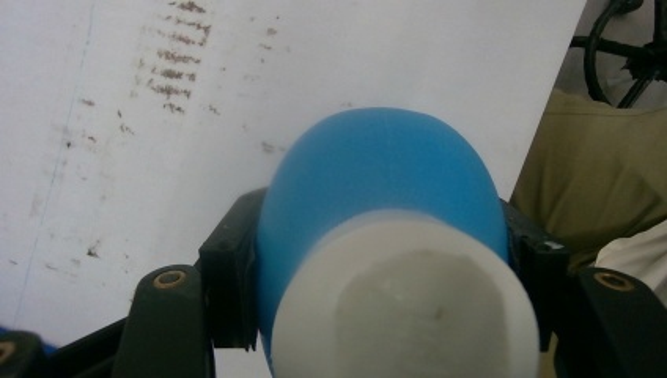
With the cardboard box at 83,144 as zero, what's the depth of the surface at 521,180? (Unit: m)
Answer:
Not in frame
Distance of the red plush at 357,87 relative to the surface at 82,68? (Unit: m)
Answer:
Red plush not found
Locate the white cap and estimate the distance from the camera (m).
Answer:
409,303, 0.058m
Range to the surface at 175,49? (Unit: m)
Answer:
About 0.224m
